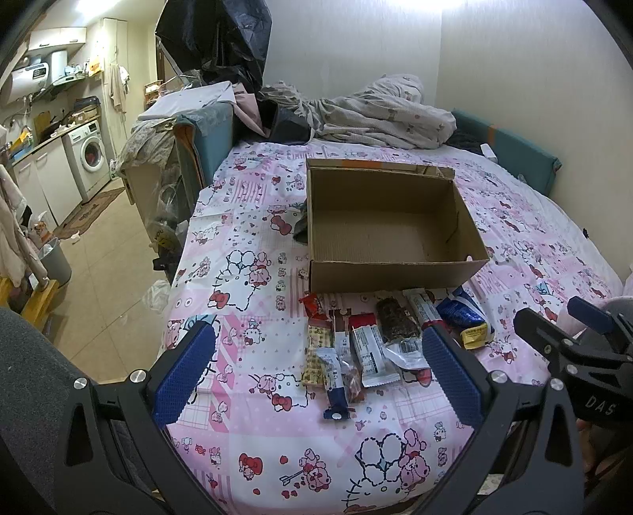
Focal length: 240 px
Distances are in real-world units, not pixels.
The distance separating point <116, 164> and point <192, 378> is roughly 940 mm.
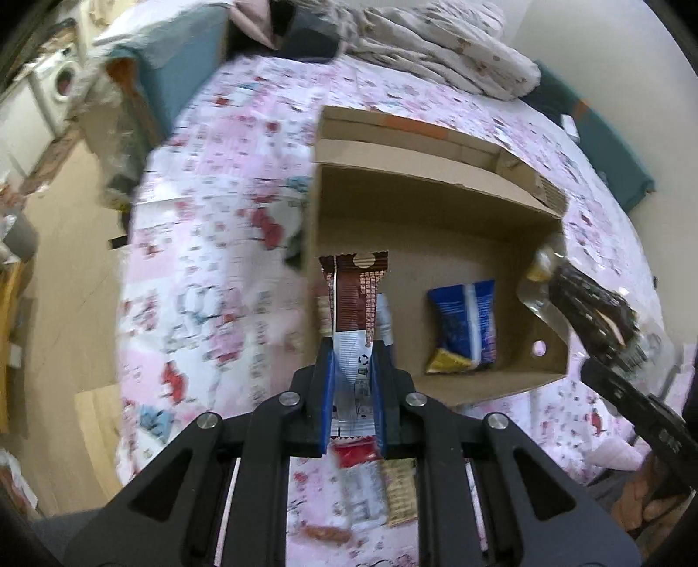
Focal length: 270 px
The distance separating point <393, 403> and point <296, 167> is roughly 373 mm.
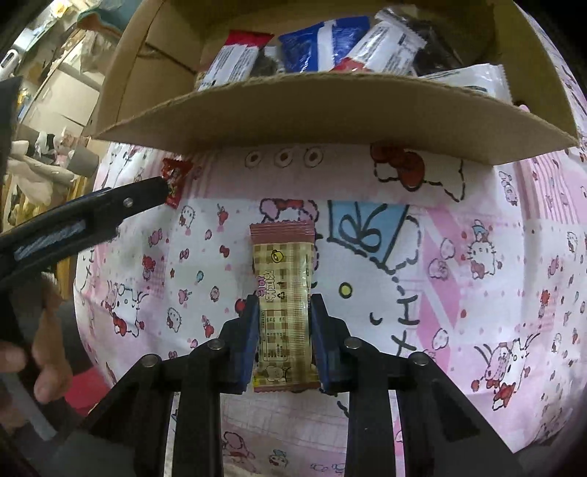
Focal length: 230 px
The distance separating point <200, 207> and point <466, 299> is roughly 200 mm.
